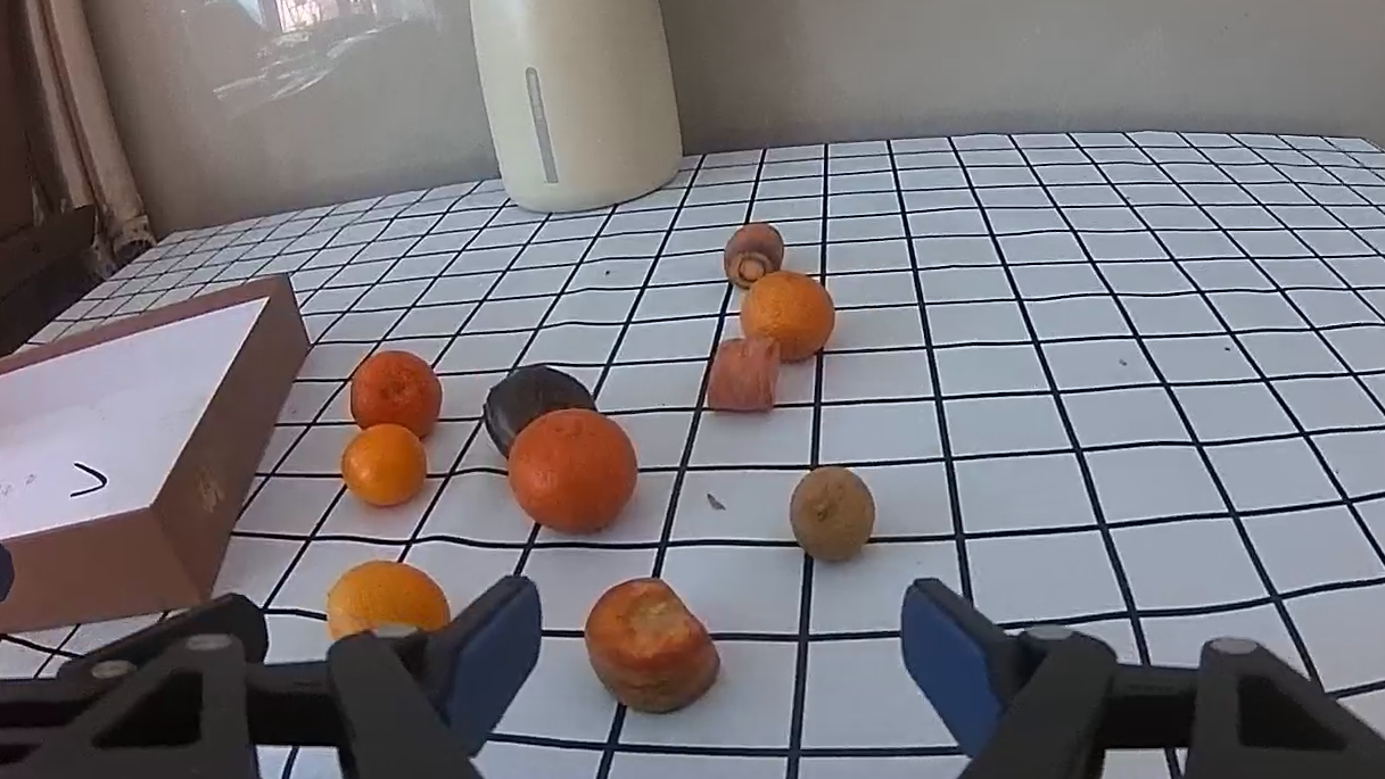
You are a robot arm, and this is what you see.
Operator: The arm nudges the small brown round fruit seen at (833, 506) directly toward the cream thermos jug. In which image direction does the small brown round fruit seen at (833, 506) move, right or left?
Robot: Left
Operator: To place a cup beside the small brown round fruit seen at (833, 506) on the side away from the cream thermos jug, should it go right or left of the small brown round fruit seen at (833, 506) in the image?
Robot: Right
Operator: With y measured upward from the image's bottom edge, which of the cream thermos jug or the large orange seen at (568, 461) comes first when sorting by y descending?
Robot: The cream thermos jug
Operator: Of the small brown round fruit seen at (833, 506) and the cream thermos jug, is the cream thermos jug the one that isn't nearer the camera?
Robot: Yes
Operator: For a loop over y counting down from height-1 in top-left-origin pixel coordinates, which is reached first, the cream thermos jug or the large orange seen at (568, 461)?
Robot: The large orange
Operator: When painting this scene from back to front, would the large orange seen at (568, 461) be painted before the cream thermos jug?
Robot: No
